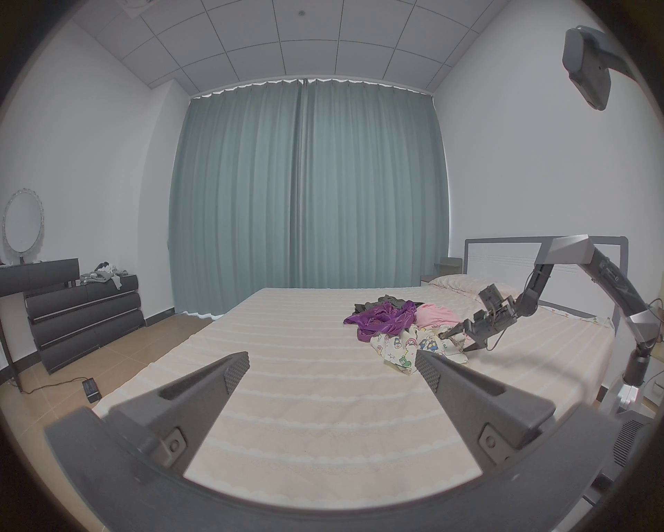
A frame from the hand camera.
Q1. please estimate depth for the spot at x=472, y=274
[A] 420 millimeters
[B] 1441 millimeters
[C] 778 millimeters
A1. [B]

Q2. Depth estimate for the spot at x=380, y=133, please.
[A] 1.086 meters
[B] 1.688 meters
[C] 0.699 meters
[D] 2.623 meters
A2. [B]

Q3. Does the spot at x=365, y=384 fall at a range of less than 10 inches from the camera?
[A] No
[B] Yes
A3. [A]

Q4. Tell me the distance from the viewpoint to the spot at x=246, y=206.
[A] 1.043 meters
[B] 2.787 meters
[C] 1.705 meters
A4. [C]

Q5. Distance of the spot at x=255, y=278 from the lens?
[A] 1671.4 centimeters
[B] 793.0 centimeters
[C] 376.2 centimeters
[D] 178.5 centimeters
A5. [D]

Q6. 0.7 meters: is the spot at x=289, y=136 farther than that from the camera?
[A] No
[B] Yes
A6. [B]

